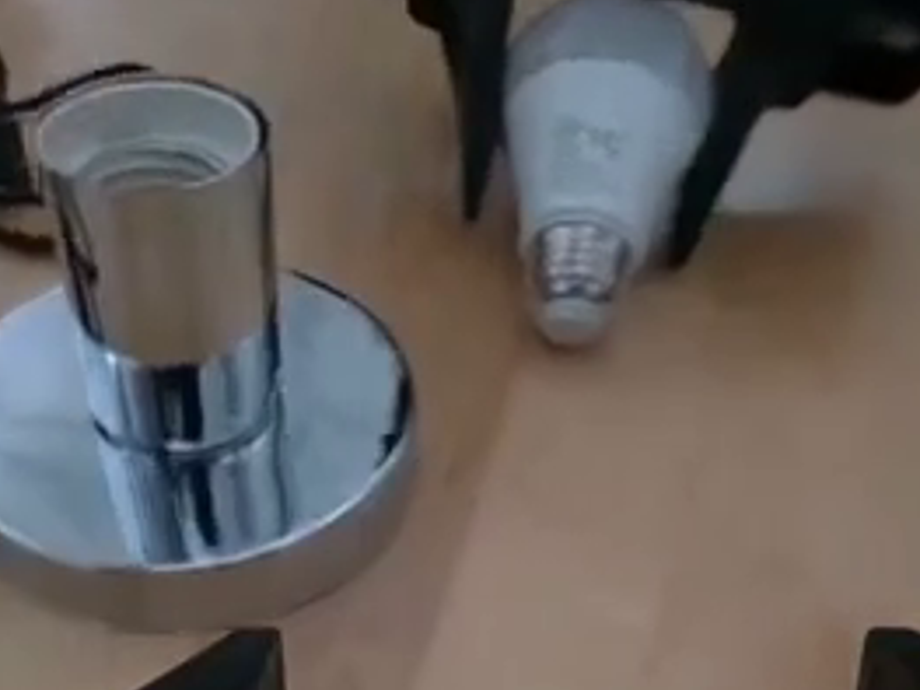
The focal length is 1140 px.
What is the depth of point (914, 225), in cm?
33.8
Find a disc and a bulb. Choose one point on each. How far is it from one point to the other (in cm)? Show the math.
Disc: at (344, 457), depth: about 23.3 cm
Bulb: at (603, 106), depth: about 28.1 cm
Gap in the image plane: about 10.6 cm
Depth gap = 28.1 - 23.3 = 4.8 cm
Straight-line distance = sqrt(gap in the image plane^2 + depth gap^2) = sqrt(10.6^2 + 4.8^2) = 11.6 cm
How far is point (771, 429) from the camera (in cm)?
27.2
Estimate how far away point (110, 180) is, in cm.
19.1
